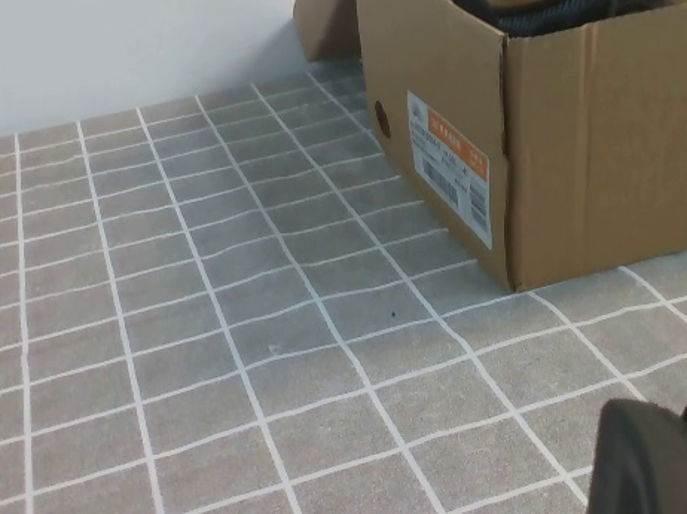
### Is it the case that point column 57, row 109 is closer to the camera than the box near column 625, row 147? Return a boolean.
false

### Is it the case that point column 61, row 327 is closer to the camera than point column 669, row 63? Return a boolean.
false

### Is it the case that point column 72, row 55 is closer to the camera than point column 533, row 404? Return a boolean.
false

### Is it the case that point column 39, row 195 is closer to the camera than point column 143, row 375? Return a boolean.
false

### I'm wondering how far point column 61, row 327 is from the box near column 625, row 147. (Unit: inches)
Around 11.3 inches.

